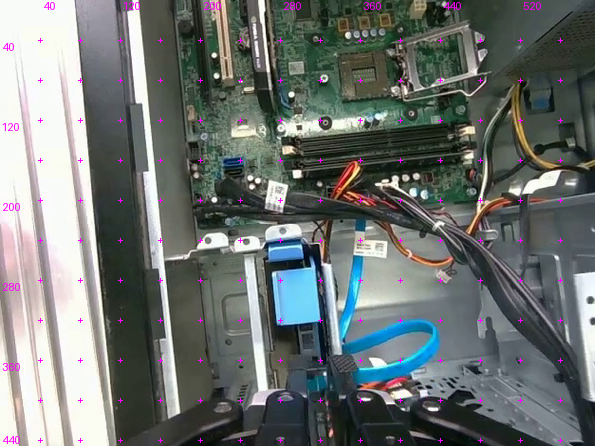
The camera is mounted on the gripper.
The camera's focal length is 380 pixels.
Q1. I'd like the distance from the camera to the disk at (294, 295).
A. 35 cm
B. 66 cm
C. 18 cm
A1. C

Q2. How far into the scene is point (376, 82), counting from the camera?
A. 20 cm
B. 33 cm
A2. B

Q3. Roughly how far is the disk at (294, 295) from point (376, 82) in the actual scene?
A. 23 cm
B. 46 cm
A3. A

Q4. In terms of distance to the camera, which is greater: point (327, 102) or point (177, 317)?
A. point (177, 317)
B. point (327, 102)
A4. B

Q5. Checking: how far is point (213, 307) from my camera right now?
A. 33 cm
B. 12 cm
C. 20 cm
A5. A

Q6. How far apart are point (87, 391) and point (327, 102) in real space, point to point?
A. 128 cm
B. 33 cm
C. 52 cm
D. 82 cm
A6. B

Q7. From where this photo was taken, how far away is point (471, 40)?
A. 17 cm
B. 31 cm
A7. B

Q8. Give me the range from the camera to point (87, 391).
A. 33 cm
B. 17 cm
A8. A

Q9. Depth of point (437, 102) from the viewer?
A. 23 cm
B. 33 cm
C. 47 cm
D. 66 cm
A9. B

